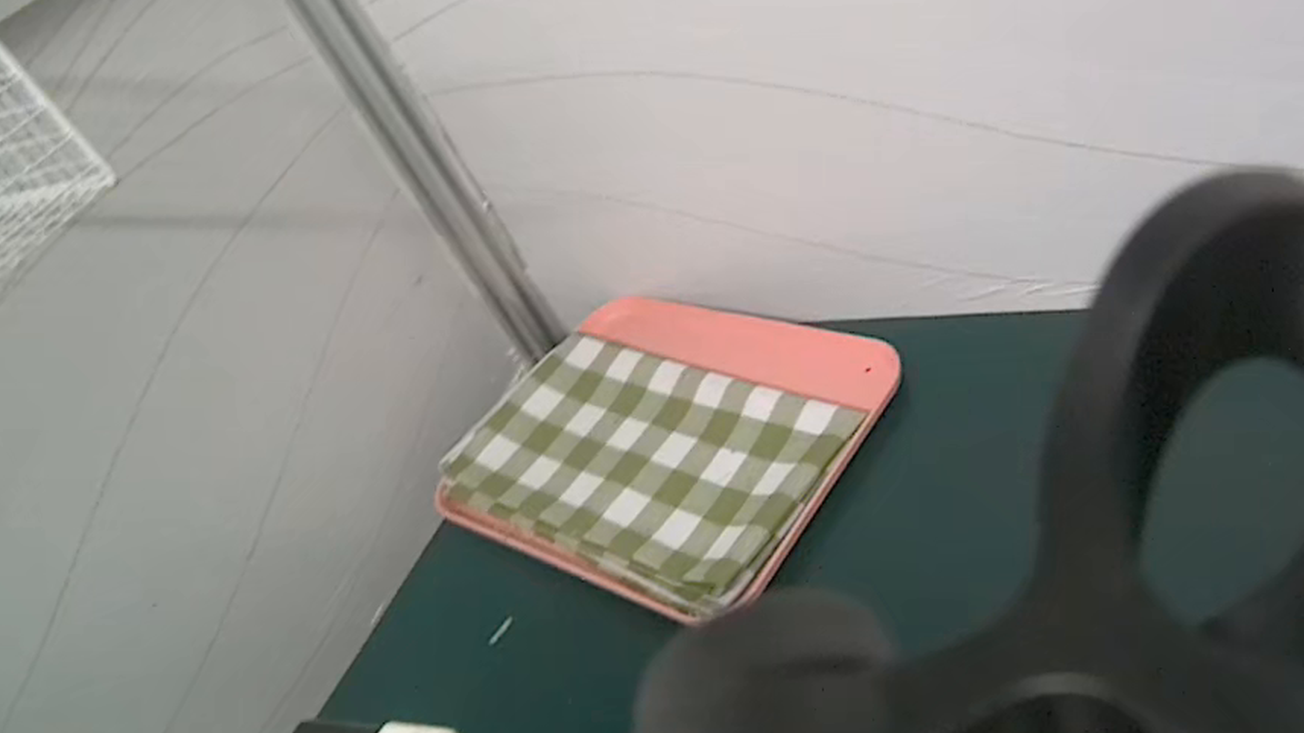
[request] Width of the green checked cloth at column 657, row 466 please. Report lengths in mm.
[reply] 154
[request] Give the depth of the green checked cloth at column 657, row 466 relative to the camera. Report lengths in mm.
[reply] 677
